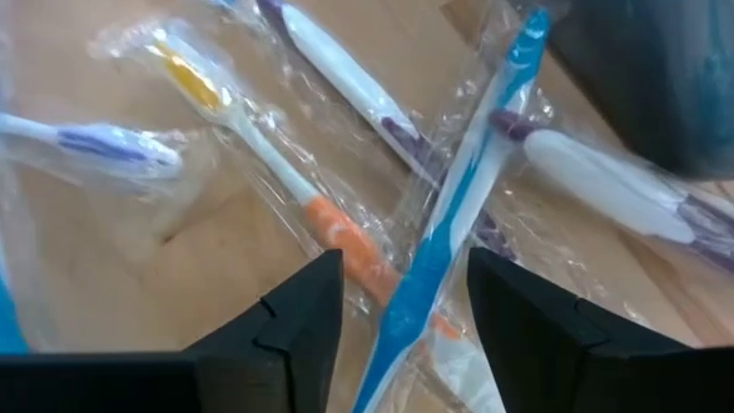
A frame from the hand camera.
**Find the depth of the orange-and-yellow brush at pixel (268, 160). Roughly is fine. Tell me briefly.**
13 cm, roughly.

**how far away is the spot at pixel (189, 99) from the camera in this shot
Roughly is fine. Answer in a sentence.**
The depth is 12 cm.

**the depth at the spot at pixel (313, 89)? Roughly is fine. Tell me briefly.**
Estimated at 13 cm.

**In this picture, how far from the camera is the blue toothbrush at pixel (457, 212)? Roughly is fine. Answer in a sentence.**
The camera is 12 cm from the blue toothbrush at pixel (457, 212).

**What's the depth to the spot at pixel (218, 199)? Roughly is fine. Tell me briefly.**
Estimated at 12 cm.

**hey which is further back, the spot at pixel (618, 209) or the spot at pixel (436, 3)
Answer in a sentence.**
The spot at pixel (436, 3), it's more distant.

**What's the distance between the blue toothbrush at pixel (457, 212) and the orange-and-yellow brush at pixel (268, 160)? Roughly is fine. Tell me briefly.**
6 cm or so.

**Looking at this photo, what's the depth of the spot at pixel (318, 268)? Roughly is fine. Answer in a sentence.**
The camera is 9 cm from the spot at pixel (318, 268).

